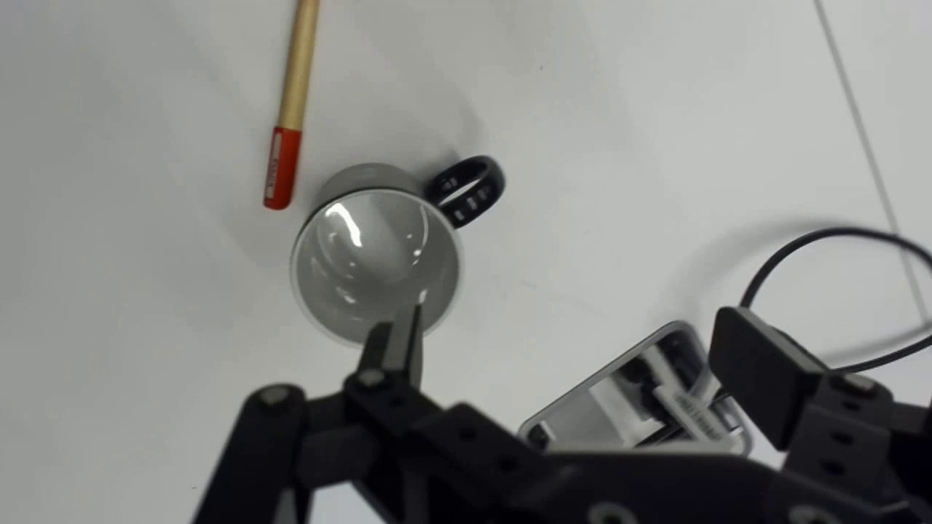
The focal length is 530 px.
[request] How much is the width of the looped handle?
A: 2.7 cm B: 4.1 cm
[reply] B
[request] please estimate depth for the looped handle
A: 20.3 cm B: 13.8 cm C: 29.8 cm D: 9.4 cm
[reply] C
[request] depth of the cup
A: 19.8 cm B: 98.2 cm C: 33.8 cm D: 57.6 cm
[reply] C
